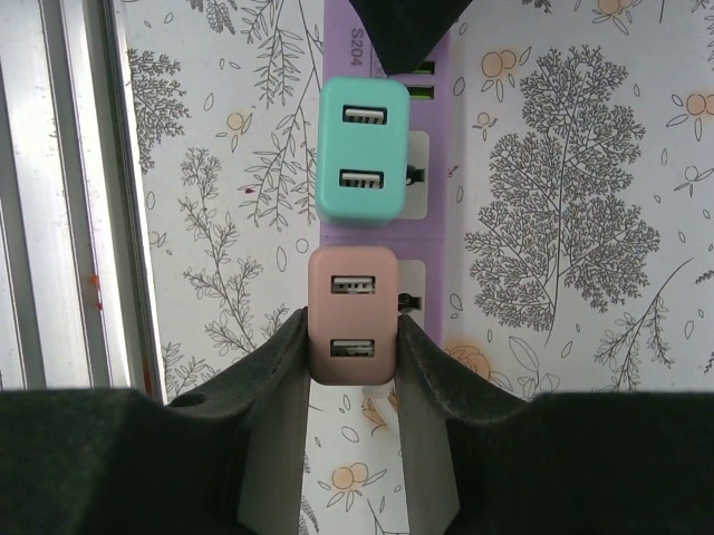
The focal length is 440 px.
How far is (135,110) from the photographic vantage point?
19.4 cm

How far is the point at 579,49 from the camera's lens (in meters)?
0.197

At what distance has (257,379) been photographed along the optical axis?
87mm

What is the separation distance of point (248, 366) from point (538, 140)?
16.9cm

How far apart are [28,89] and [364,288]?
0.184 metres

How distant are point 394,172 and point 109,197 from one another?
14.3cm

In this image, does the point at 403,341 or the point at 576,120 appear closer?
the point at 403,341

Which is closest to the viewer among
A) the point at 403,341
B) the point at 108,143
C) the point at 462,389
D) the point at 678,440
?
the point at 678,440

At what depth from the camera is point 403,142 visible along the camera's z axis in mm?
121

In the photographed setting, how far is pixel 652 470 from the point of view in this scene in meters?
0.031

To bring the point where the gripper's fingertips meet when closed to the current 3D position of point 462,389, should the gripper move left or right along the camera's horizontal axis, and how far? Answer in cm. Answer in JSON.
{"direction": "right", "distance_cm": 2.0}

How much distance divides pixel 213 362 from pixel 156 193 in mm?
81

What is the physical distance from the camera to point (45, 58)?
0.192 metres

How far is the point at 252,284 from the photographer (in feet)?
0.652

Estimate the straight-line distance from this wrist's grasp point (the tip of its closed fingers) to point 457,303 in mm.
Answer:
71

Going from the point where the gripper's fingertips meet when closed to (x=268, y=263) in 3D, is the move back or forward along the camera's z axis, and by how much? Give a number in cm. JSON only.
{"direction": "forward", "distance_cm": 4.9}

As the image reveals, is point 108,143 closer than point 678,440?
No

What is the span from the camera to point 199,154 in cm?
19.5

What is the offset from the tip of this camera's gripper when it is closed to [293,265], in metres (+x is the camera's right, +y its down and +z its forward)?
(-0.028, -0.019, 0.049)

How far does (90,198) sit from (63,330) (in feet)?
0.201

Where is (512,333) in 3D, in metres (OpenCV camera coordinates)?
(0.071, 0.032, 0.203)

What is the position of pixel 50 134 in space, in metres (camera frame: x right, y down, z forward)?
(-0.138, -0.059, 0.194)

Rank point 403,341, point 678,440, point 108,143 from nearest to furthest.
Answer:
point 678,440 → point 403,341 → point 108,143

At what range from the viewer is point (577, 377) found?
0.674 feet

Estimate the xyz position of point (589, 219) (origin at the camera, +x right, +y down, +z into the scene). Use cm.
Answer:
(10.6, -2.2, 20.2)

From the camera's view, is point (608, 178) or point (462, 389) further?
point (608, 178)

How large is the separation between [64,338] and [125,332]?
28 millimetres
